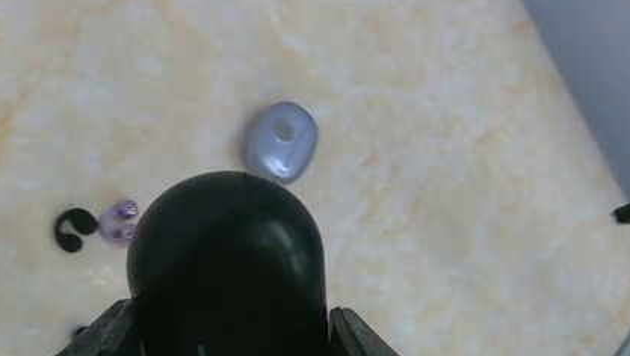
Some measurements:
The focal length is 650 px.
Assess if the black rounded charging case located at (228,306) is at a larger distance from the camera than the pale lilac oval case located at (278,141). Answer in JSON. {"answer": false}
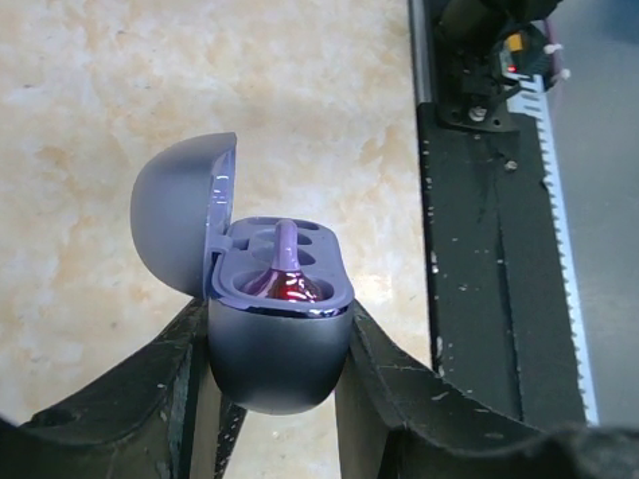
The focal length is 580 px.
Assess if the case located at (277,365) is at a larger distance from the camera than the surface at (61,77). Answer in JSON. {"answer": false}
